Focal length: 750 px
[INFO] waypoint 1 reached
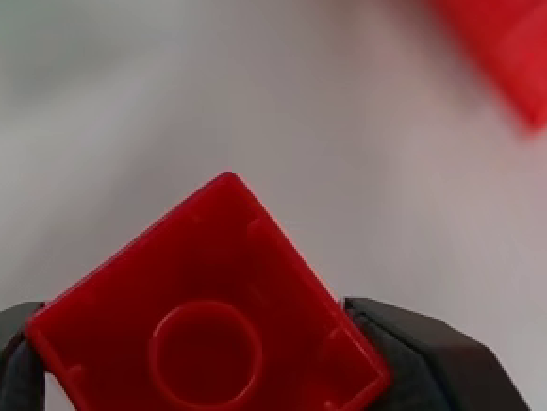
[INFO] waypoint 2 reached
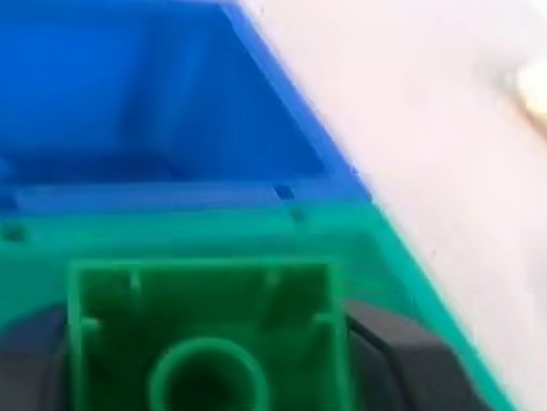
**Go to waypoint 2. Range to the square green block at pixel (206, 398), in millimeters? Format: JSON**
{"answer_mm": 86}

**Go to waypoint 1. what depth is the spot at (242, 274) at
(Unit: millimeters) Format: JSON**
{"answer_mm": 91}

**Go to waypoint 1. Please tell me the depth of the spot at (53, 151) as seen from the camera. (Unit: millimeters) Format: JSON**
{"answer_mm": 145}

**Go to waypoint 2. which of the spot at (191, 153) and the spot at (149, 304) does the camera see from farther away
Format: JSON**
{"answer": "spot at (191, 153)"}

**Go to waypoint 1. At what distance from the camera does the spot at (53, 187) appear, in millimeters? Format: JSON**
{"answer_mm": 141}

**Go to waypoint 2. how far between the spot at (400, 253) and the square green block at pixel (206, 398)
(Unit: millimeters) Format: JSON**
{"answer_mm": 167}

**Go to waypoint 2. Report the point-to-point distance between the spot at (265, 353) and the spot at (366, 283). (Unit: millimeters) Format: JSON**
{"answer_mm": 161}

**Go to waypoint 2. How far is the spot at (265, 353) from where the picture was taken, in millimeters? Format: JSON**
{"answer_mm": 87}

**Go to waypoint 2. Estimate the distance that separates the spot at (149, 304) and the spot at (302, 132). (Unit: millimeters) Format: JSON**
{"answer_mm": 192}

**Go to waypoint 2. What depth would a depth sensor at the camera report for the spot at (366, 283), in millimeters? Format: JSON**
{"answer_mm": 245}

